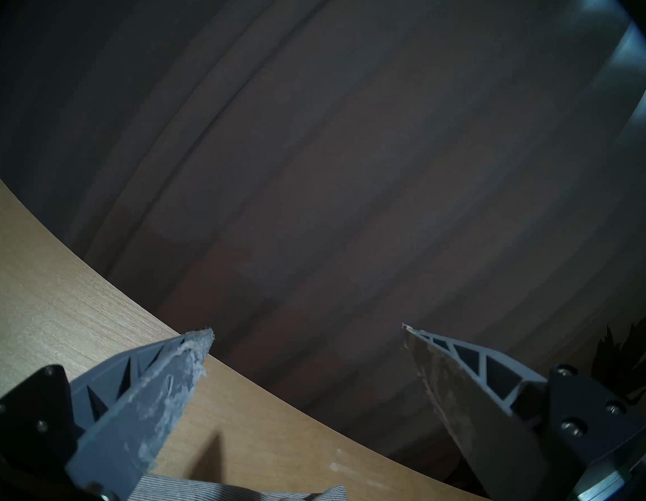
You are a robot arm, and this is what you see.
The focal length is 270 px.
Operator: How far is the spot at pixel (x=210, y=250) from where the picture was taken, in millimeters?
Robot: 736 mm
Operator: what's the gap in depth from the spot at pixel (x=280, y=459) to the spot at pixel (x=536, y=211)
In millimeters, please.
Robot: 529 mm
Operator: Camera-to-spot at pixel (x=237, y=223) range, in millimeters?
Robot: 710 mm
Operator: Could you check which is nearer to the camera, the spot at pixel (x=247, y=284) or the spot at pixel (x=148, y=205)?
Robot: The spot at pixel (x=148, y=205)
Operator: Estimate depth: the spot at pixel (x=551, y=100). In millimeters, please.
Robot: 632 mm
